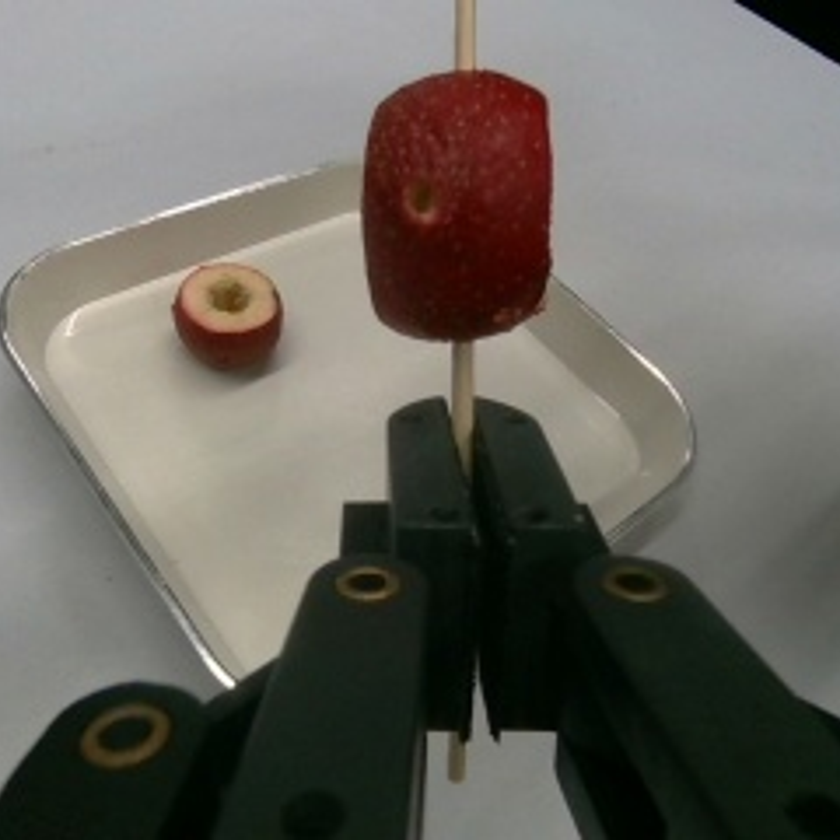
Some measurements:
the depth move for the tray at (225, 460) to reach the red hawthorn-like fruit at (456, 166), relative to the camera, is closer
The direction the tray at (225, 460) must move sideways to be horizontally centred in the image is right.
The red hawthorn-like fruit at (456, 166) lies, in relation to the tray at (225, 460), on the right side of it in the image.
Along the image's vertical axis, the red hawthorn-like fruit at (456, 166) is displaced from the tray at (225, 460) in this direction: up.
